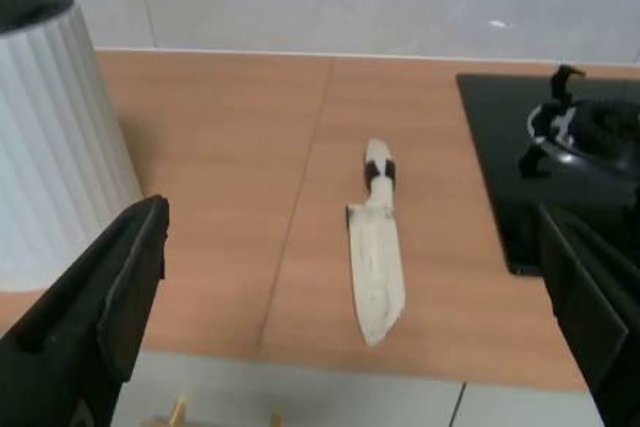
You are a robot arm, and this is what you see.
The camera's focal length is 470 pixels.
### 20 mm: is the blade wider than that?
Yes.

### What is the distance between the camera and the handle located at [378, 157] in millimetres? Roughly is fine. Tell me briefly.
491 mm or so.

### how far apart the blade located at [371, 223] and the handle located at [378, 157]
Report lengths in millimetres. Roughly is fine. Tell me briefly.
Roughly 102 mm in a straight line.

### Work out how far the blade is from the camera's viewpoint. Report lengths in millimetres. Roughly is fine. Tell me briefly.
Roughly 418 mm.

